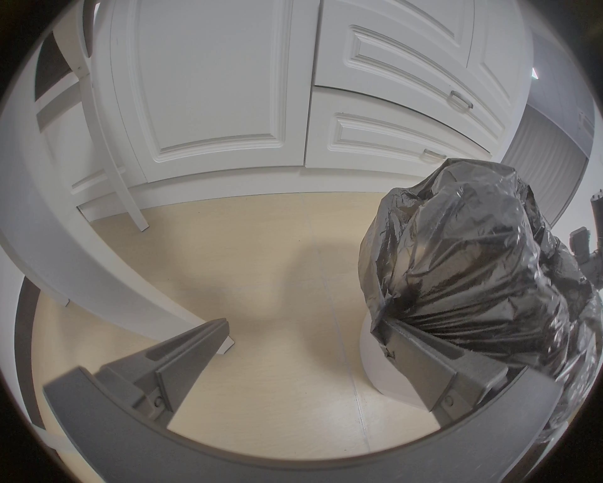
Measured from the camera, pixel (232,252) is 302 millimetres away.
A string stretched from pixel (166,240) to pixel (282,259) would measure 273 millimetres.
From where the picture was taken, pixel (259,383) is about 172 millimetres away.
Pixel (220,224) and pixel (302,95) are 318 millimetres apart.
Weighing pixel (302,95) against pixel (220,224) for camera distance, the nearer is pixel (302,95).
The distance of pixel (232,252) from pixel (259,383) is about 228 millimetres.
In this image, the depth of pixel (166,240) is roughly 304 millimetres.
